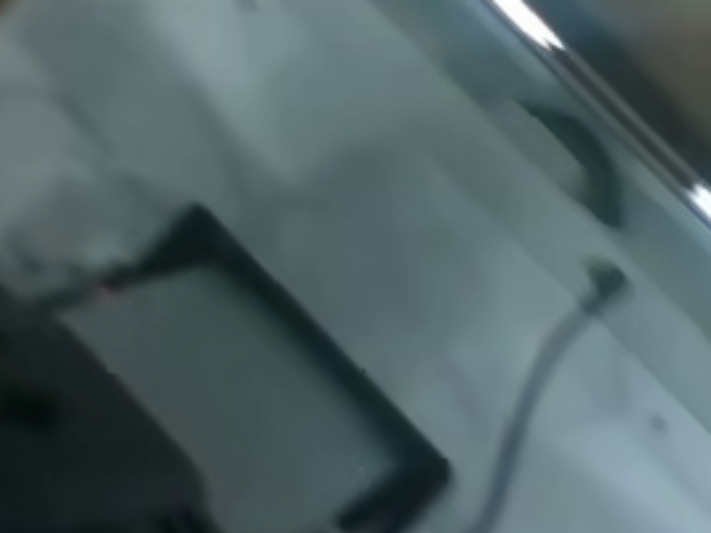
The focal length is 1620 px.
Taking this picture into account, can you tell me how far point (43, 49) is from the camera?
510 mm

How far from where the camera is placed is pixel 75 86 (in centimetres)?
50.9

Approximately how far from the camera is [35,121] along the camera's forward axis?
1.688ft

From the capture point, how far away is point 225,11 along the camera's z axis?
490 millimetres
